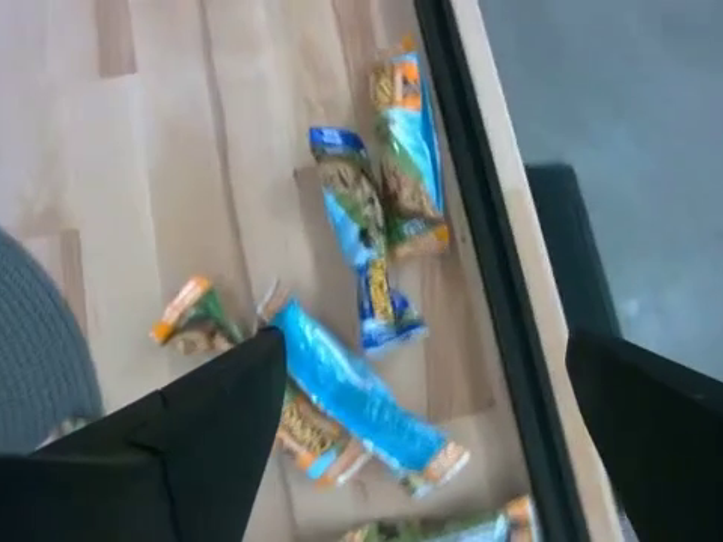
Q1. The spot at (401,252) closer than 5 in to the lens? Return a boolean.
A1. false

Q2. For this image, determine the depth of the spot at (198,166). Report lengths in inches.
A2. 12.1 in

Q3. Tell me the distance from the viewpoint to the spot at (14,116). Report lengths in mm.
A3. 318 mm

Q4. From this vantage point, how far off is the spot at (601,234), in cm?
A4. 113.4 cm

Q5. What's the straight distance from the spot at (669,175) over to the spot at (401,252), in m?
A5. 1.171 m

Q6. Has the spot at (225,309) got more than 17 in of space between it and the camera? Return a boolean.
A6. false

